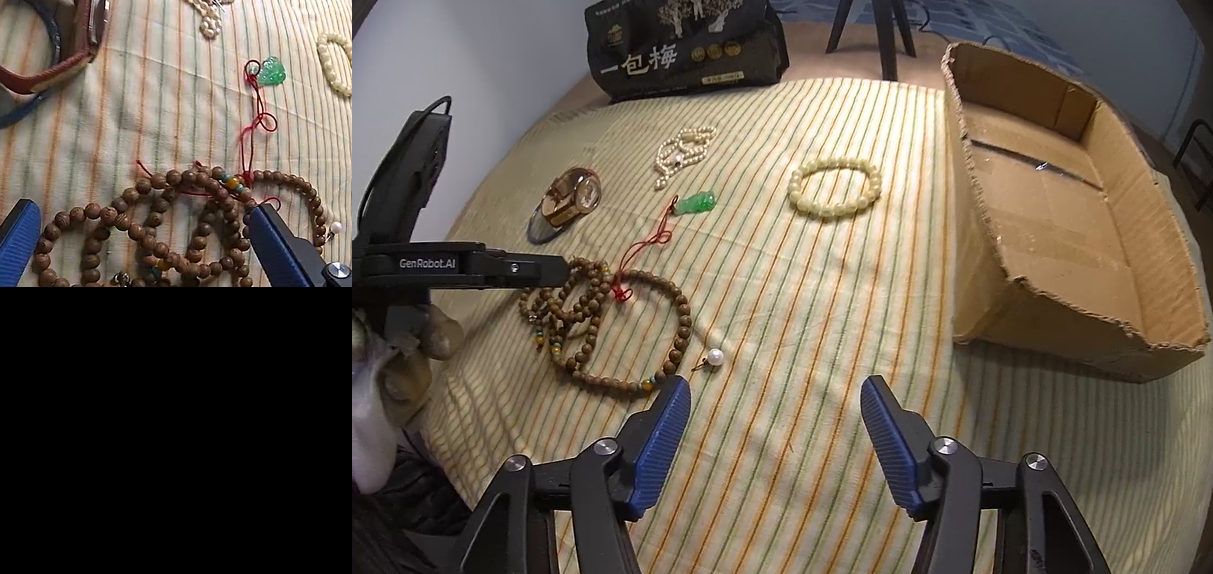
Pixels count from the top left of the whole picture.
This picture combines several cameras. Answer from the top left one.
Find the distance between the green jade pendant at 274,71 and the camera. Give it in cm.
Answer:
Approximately 17.7 centimeters.
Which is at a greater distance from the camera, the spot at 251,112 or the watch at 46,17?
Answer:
The spot at 251,112.
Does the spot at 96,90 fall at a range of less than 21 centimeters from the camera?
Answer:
Yes.
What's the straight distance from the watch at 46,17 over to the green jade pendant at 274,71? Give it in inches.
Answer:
Approximately 5.2 inches.
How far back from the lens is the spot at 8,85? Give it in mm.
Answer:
Approximately 103 millimeters.
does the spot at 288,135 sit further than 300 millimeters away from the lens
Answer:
No.
